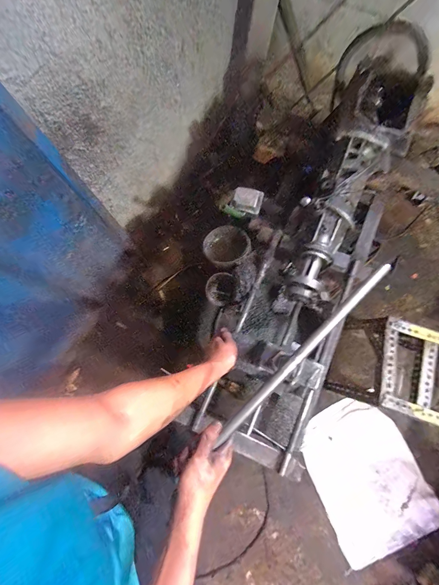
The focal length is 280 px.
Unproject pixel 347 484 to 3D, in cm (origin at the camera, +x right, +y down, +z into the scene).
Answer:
(55.2, 82.8, 118.7)

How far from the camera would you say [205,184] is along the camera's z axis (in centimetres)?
157.8

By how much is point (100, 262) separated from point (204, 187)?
2.533 ft

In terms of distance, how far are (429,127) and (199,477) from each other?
1922 millimetres

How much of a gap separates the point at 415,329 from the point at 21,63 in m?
1.20

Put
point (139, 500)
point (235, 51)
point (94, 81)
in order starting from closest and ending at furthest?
point (139, 500), point (94, 81), point (235, 51)

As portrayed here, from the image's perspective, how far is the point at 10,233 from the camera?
2.609ft

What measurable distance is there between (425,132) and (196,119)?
121.6cm

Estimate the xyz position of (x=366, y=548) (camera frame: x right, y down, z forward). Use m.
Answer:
(0.595, 1.039, 1.119)

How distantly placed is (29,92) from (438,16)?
1.62 metres

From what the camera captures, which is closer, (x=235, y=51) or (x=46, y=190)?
(x=46, y=190)

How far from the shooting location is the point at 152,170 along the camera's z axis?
1256mm

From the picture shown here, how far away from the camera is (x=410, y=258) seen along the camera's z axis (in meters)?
1.41

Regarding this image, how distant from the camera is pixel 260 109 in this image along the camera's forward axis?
154.0cm

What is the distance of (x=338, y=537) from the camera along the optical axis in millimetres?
1133

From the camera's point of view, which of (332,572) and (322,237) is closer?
(322,237)

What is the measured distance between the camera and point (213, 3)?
1.04 meters

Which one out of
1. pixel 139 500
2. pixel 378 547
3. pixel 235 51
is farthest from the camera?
pixel 235 51

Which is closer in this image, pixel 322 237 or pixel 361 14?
pixel 322 237

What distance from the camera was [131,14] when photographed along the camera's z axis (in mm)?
781

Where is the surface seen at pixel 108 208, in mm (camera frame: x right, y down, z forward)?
(-447, -339, 1115)

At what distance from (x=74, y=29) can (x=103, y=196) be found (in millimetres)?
482

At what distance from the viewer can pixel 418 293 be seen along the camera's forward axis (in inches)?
52.85
